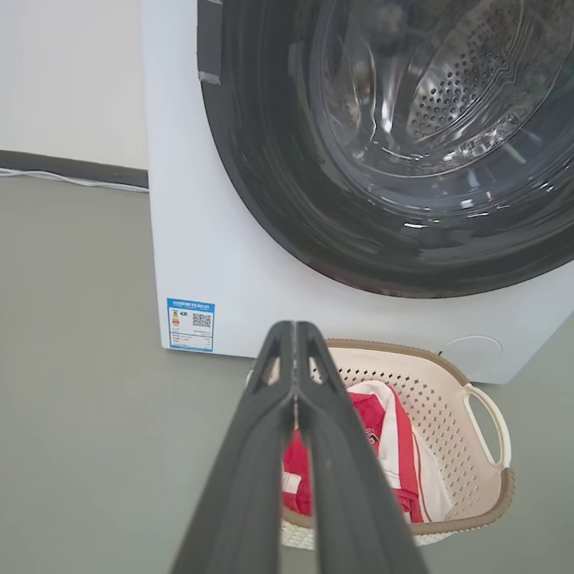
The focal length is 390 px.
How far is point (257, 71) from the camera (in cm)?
36.2
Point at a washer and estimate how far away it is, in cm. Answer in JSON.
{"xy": [420, 154], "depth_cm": 45.2}
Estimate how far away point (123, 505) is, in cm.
47.4
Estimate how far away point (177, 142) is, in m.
0.430
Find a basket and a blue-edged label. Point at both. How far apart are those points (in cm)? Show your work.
Basket: at (431, 385), depth ≈ 57.4 cm
Blue-edged label: at (190, 313), depth ≈ 60.9 cm
Difference across the image ≈ 37.7 cm
Depth difference = 60.9 - 57.4 = 3.5 cm
Total distance = √(difference across the image² + depth difference²) = √(37.7² + 3.5²) = 37.9 cm
